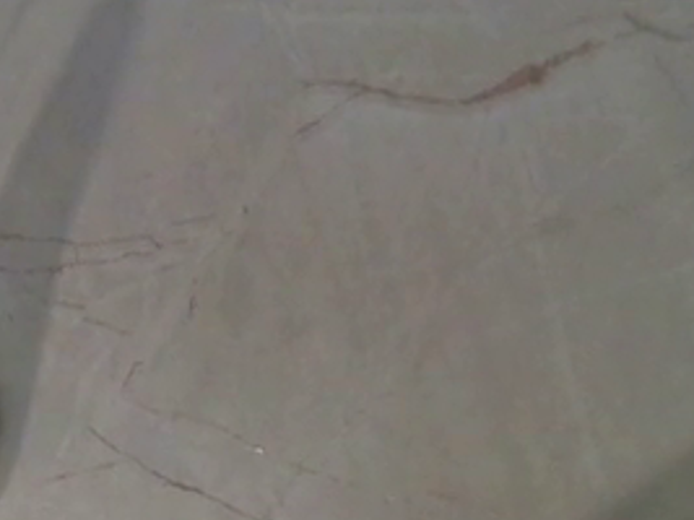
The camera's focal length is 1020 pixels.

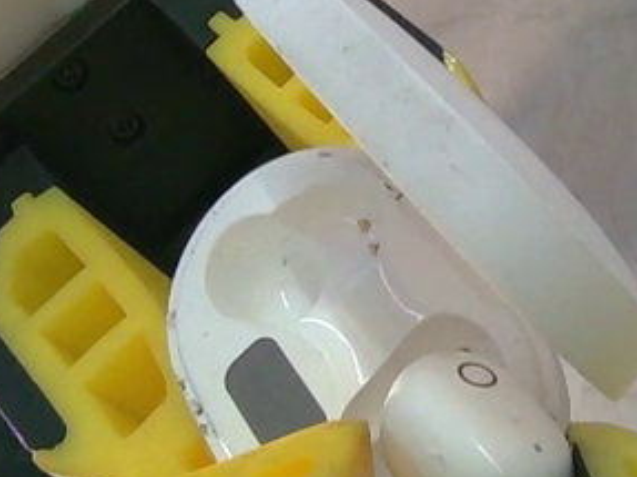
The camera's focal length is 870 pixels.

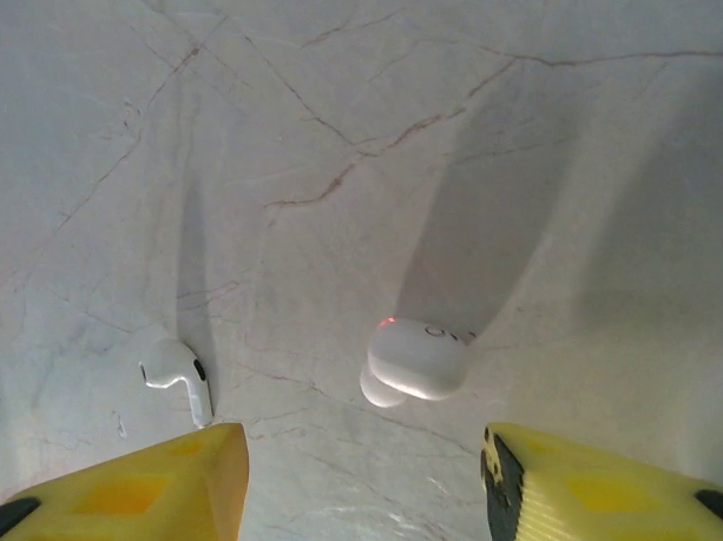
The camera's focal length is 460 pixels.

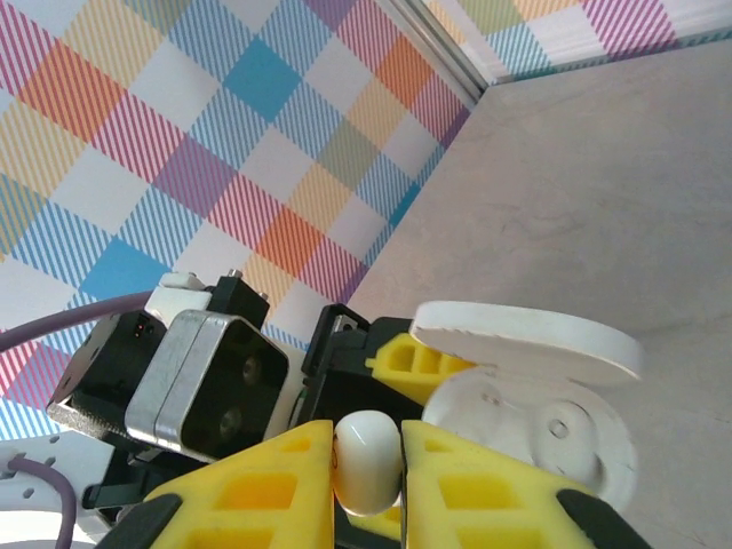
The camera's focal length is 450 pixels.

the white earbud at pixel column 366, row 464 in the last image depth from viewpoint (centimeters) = 7.9
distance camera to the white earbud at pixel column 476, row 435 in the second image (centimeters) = 8.0
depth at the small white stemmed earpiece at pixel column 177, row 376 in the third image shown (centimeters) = 14.8
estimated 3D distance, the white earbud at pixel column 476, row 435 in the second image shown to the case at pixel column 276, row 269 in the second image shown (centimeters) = 4.2
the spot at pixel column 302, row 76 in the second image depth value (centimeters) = 8.0
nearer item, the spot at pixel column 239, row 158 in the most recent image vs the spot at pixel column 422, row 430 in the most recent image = spot at pixel column 422, row 430 in the most recent image
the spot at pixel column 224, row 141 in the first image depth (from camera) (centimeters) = 11.9
